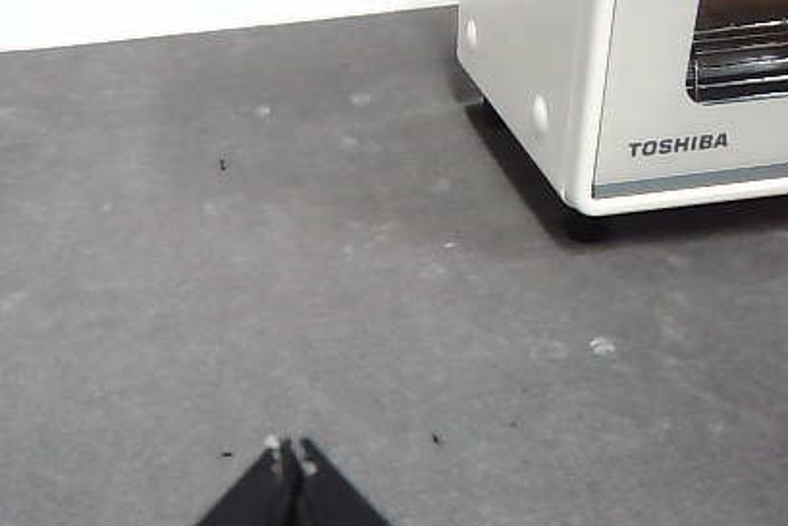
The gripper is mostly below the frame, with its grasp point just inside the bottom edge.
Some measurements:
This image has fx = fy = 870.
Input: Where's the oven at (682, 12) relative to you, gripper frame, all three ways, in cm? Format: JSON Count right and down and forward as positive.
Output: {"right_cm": 14.6, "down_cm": -5.4, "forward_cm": 24.2}
